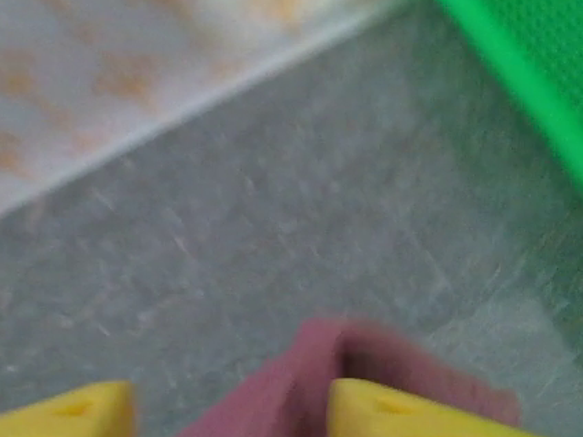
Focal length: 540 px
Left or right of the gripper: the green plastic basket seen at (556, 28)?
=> right
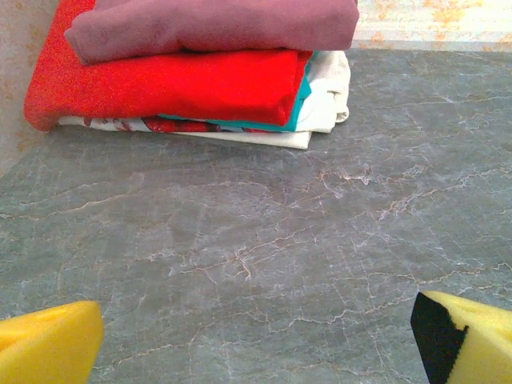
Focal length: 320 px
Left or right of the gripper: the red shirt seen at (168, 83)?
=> left
